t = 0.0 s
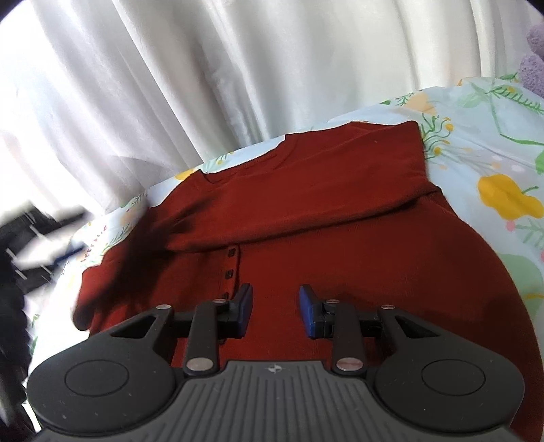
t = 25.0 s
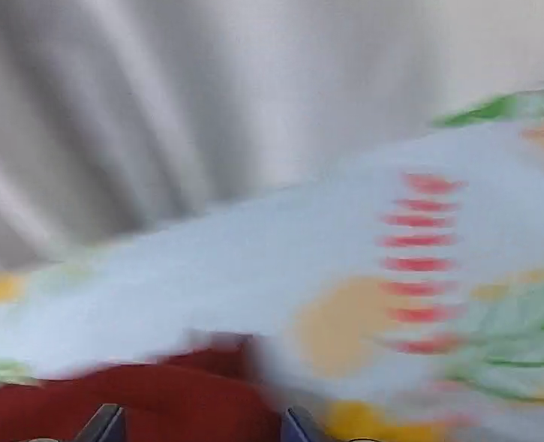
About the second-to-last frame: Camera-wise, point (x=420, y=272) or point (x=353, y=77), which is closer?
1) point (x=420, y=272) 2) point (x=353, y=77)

1

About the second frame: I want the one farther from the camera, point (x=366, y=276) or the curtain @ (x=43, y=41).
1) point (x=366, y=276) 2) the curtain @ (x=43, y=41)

2

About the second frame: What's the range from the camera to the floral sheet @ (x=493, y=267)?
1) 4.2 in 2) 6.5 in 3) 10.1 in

3

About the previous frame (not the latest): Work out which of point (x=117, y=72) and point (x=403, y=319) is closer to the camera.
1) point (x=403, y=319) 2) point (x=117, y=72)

1

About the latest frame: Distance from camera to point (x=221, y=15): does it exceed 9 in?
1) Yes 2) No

1

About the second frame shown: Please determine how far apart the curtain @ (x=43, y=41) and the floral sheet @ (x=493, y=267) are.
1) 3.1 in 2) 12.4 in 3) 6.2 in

2

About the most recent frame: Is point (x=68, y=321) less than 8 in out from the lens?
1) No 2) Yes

1

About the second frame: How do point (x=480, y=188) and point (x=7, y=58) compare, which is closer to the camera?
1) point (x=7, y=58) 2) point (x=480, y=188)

2

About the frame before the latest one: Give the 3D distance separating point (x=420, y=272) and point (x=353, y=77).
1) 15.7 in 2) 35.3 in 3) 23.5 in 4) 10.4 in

1

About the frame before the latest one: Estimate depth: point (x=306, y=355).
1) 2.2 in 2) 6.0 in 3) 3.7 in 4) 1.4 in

2

